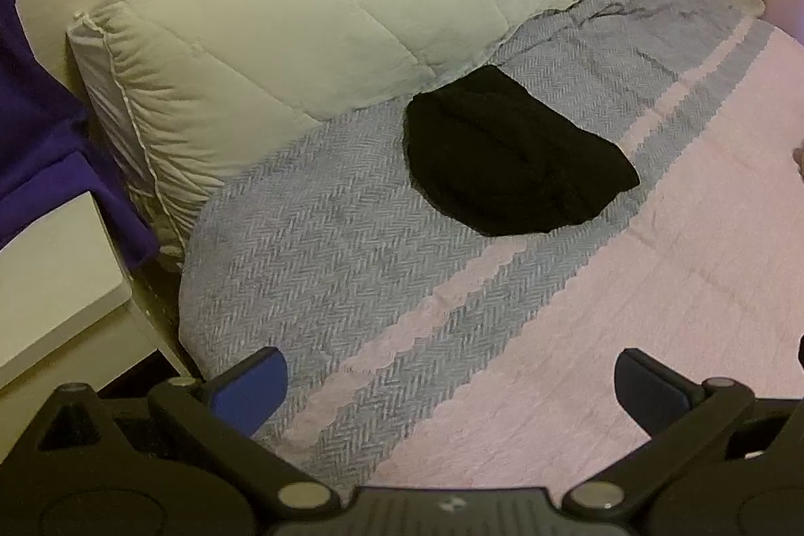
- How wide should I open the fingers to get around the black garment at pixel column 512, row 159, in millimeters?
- ~283 millimeters
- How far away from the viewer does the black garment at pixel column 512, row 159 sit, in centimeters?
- ~60.5 centimeters
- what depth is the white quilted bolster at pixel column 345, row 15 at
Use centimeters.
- ~57.7 centimeters
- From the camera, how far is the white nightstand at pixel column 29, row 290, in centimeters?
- ~32.0 centimeters
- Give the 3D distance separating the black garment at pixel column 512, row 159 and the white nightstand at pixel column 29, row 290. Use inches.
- ~21.6 inches
